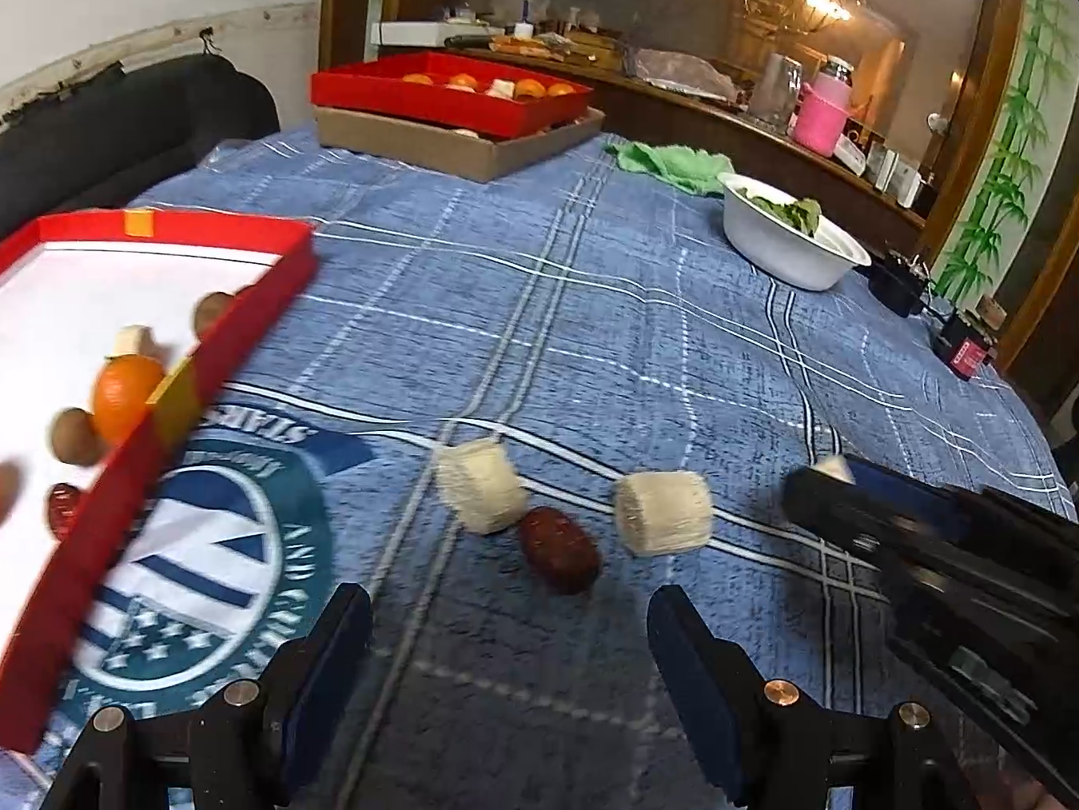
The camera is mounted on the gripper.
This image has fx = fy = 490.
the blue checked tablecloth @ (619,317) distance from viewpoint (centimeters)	24.0
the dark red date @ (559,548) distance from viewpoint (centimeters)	13.6
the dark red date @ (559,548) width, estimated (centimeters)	1.9
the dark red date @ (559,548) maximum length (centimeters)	2.8
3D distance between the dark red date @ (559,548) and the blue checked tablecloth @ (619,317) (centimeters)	15.1
